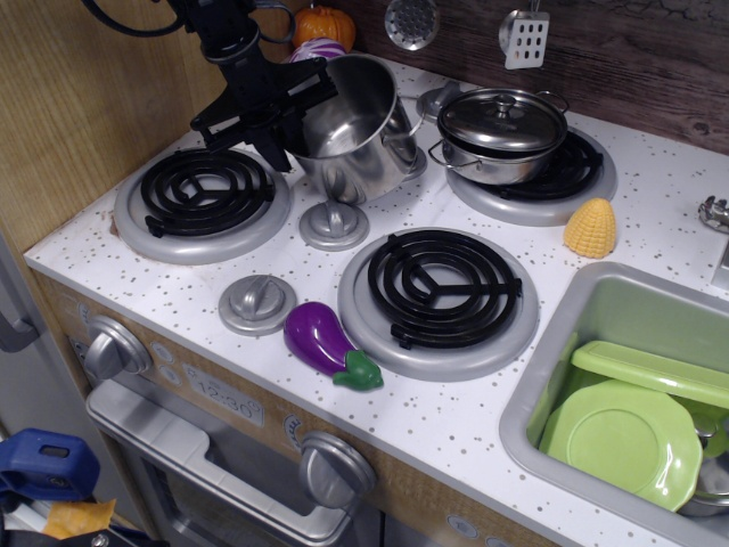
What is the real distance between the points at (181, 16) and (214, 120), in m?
0.074
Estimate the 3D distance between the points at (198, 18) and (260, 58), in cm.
4.6
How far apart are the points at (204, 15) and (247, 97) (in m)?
0.063
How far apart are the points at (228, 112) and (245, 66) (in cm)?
3.8
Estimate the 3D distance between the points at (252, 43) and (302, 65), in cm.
5.4
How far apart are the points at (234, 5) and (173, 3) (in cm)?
3.5
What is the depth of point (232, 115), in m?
0.469
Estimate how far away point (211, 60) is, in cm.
43.4
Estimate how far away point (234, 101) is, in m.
0.475
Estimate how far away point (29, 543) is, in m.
0.258
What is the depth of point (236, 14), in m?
0.415
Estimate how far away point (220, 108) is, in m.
0.475
